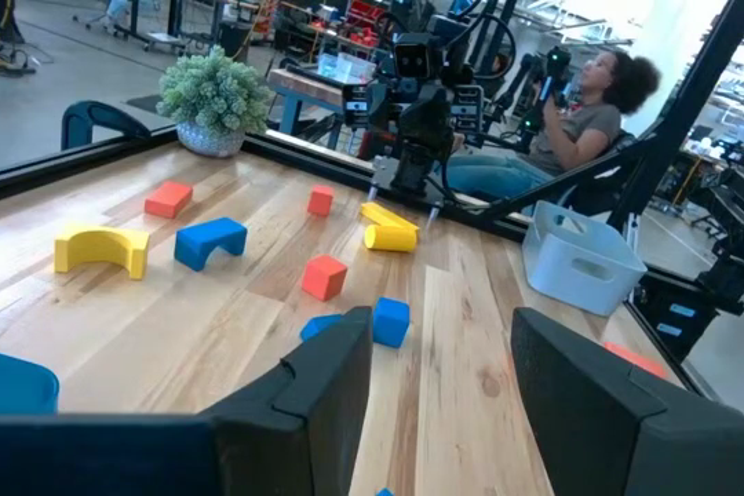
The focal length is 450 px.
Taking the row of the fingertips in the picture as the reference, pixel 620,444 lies below it.
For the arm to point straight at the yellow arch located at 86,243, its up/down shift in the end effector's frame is 6.0 cm down.
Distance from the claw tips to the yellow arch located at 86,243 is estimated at 36.9 cm.
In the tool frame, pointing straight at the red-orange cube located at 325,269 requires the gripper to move down.
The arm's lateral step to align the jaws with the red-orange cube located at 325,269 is 9.1 cm to the left.
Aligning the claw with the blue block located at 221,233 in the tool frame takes 18.8 cm to the left and 7.1 cm down.
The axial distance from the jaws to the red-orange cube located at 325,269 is 29.9 cm.
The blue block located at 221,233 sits 41.8 cm from the camera.
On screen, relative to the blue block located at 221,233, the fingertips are lower.
